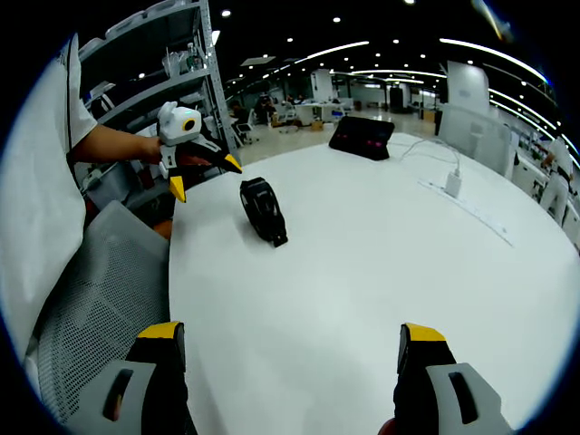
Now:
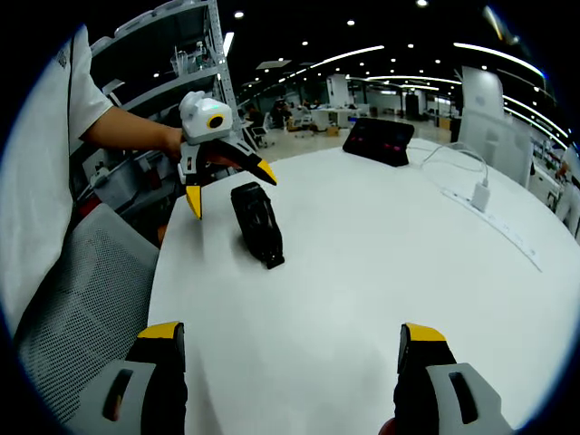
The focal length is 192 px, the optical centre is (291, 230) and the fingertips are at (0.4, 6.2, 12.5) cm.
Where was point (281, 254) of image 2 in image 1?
[284, 235]
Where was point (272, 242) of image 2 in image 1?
[277, 226]
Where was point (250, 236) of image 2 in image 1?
[259, 222]
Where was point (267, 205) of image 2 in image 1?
[273, 195]
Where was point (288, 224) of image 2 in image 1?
[286, 212]
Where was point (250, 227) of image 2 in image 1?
[259, 214]
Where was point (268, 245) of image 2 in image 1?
[274, 228]
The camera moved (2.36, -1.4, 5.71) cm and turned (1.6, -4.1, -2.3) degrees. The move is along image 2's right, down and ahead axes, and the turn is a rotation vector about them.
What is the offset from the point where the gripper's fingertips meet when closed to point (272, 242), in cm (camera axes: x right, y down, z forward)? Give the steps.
Same point in image 1: (277, 226)
Lens distortion: small
With the camera's turn undone = (277, 226) rotated by (-1.6, 4.1, 2.3) degrees = (291, 231)
Disparity in x = 291 - 272 = 19 px
Pixels from centre = 291 - 291 = 0 px
Depth = (focal length × move right - pixels from centre × move ahead) / disparity = (192 × 2.36 - 0 × 5.71) / 19 = (453.12 - 0) / 19 = 453.12 / 19 = 23.8 cm
Right of the camera = (x - centre x) × depth / focal length = (272 - 291) × 23.8 / 192 = -2.4 cm
Down from the camera = (y - centre y) × depth / focal length = (242 - 230) × 23.8 / 192 = 1.5 cm
From the fingertips = (right, down, depth) - fingertips = (-2.4, 1.5, 23.8) - (0.4, 6.2, 12.5) = (-2.8, -4.7, 11.3) cm
Between the fingers? no
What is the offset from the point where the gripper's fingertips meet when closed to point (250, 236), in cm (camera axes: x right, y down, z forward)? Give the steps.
Same point in image 1: (259, 222)
Lens distortion: small
With the camera's turn undone = (259, 222) rotated by (-1.6, 4.1, 2.3) degrees = (273, 226)
Disparity in x = 273 - 250 = 23 px
Pixels from centre = 273 - 291 = -18 px
Depth = (focal length × move right - pixels from centre × move ahead) / disparity = (192 × 2.36 - (-18) × 5.71) / 23 = (453.12 - (-102.78)) / 23 = 555.9 / 23 = 24.2 cm
Right of the camera ≈ -5.3 cm
Down from the camera ≈ 0.9 cm
From the fingertips = (right, down, depth) - fingertips = (-5.3, 0.9, 24.2) - (0.4, 6.2, 12.5) = (-5.7, -5.3, 11.7) cm
Between the fingers? no
